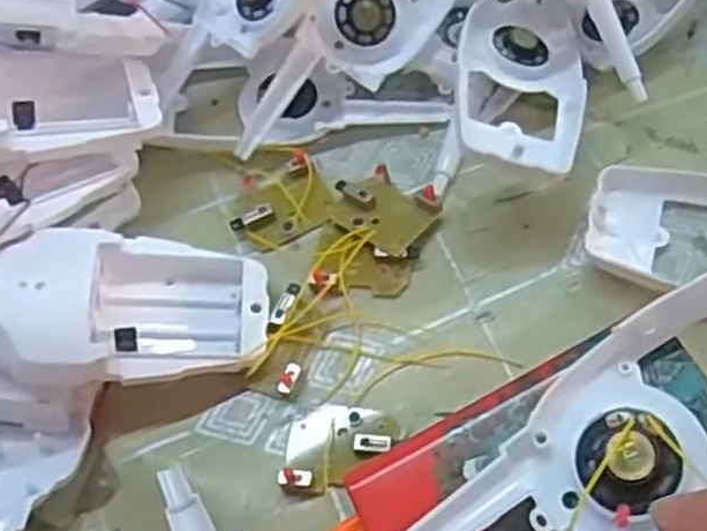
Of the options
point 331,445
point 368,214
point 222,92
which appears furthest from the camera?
point 222,92

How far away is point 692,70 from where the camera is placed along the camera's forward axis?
1.334 feet

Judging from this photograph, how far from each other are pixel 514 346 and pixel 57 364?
17.5 cm

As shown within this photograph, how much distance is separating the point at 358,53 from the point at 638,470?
0.837 ft

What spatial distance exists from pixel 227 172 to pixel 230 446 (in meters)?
0.131

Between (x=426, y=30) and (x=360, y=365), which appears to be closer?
(x=360, y=365)

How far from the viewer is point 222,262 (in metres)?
0.386

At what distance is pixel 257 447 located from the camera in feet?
1.170

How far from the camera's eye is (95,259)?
1.207 feet

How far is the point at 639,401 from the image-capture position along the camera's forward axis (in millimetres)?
239

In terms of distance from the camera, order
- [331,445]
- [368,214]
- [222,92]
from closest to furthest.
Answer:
[331,445] < [368,214] < [222,92]

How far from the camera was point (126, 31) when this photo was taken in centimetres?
37.7

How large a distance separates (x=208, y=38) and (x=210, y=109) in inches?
1.63

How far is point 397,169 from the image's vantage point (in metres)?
0.410

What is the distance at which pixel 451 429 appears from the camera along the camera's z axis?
25.3 centimetres

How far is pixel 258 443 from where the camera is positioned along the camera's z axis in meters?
0.357

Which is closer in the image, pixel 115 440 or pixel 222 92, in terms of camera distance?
pixel 115 440

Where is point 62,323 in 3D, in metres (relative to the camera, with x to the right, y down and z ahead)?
(-0.106, 0.021, 0.346)

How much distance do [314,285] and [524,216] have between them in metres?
0.099

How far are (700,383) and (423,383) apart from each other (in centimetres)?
13.6

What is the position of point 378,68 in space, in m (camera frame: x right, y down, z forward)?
(0.013, -0.094, 0.414)

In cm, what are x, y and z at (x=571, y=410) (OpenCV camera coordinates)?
(6.2, 4.1, 24.0)

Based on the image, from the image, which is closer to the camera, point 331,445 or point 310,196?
point 331,445
